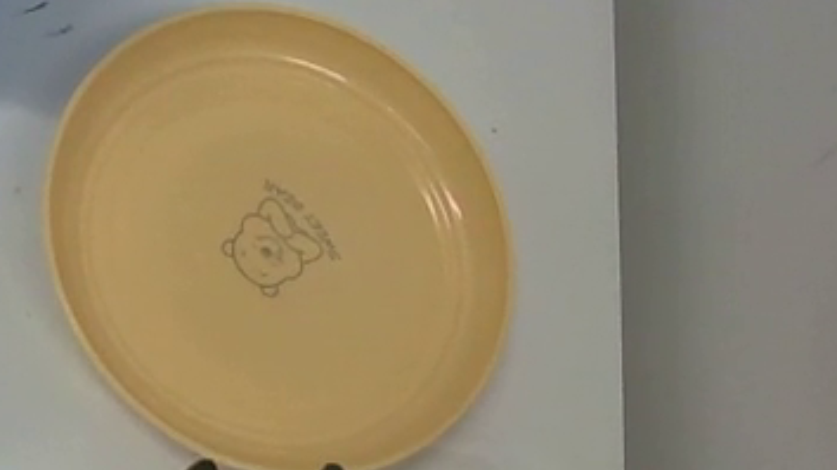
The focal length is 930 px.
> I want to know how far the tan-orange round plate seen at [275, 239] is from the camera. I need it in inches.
Maybe 15.1 in.
